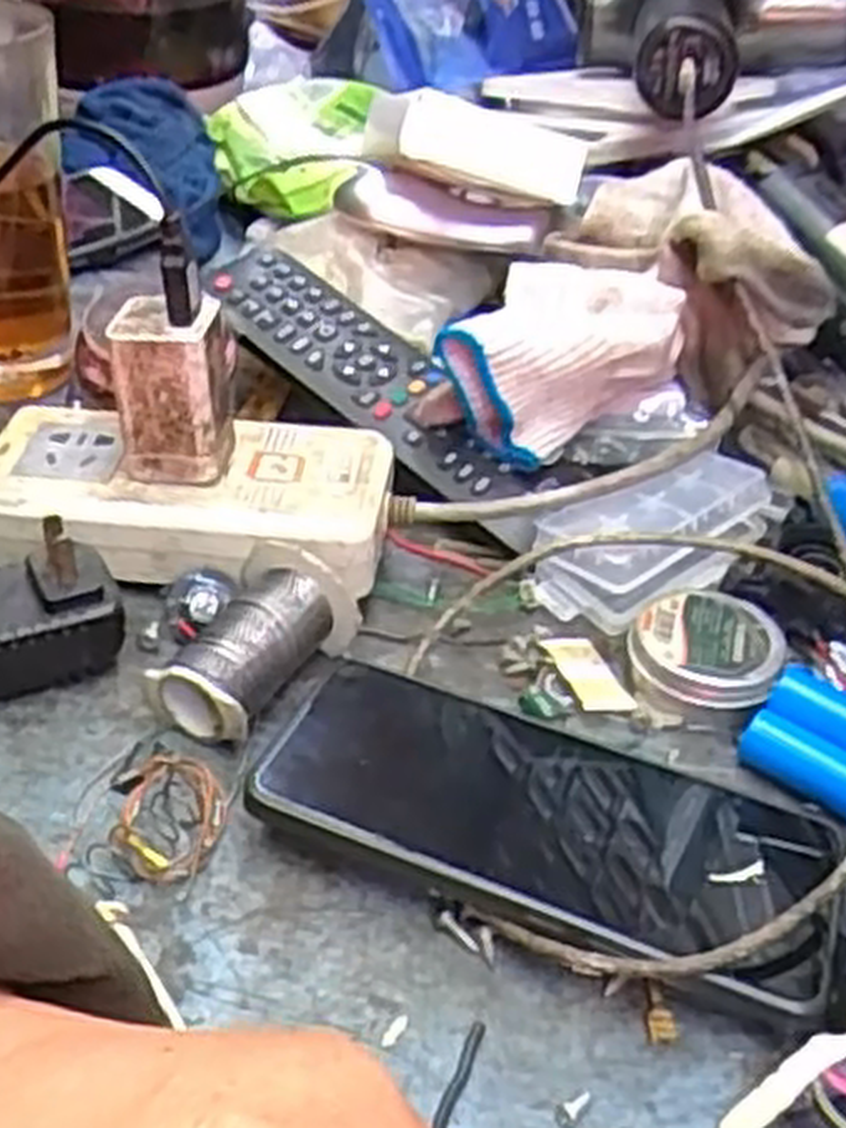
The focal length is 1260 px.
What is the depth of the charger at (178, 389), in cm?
43.5
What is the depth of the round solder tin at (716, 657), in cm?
42.2
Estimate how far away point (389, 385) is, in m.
0.493
